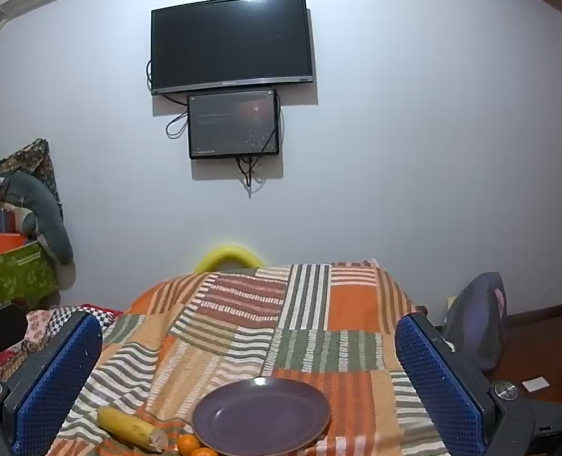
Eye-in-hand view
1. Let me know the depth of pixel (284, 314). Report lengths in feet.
About 2.5 feet.
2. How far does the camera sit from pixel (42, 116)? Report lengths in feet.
The camera is 4.9 feet from pixel (42, 116).
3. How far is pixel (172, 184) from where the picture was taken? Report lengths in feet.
5.1 feet.
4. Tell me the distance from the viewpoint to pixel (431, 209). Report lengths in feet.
5.1 feet or so.
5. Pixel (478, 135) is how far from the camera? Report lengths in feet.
Maybe 4.8 feet.
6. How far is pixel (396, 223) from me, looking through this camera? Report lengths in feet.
Approximately 5.1 feet.
